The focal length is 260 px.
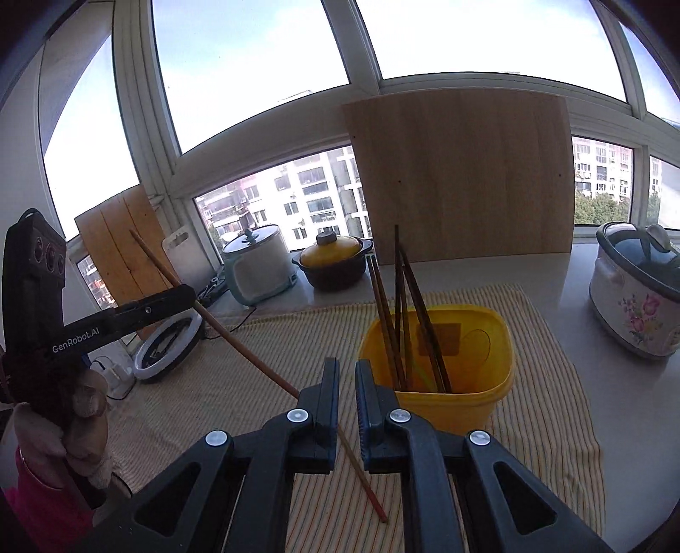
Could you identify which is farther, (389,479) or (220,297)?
(220,297)

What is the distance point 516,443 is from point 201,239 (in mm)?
1015

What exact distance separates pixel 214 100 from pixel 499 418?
3.179 ft

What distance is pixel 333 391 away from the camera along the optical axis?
94 millimetres

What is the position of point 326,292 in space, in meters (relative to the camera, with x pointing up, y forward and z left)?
(0.007, 0.621, 0.037)

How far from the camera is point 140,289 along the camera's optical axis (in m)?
0.597

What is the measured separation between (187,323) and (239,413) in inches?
14.75

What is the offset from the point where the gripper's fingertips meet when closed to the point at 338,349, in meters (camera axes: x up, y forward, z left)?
(-0.057, 0.318, 0.007)

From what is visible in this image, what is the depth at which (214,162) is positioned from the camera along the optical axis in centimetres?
63.1

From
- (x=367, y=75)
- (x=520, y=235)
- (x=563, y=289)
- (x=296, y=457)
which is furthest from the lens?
(x=520, y=235)

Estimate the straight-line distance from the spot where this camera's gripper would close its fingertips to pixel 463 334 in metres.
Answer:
0.192

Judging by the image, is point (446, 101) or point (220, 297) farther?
point (220, 297)

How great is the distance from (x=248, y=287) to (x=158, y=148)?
603mm

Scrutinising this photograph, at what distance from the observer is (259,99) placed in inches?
21.03

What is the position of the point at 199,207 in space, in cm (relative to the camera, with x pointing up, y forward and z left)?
(31.3, 79.5, 50.9)

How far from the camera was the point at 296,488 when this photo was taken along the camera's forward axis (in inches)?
10.06

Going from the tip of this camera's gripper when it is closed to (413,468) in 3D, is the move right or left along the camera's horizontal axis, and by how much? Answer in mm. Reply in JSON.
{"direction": "right", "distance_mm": 18}

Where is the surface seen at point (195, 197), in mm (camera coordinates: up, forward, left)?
(339, 758, 506)

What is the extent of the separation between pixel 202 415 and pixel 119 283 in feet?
1.538

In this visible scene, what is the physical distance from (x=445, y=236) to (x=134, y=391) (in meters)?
0.854

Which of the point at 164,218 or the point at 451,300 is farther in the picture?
the point at 164,218

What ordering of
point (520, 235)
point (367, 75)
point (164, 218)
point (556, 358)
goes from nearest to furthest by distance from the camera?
1. point (556, 358)
2. point (367, 75)
3. point (520, 235)
4. point (164, 218)

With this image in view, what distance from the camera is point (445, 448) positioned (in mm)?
67

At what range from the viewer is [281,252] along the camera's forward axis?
650 mm

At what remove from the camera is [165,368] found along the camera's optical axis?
457mm

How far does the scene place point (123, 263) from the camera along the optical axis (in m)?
0.542

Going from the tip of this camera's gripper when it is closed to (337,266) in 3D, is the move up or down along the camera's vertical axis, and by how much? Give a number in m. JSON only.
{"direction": "up", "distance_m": 0.099}
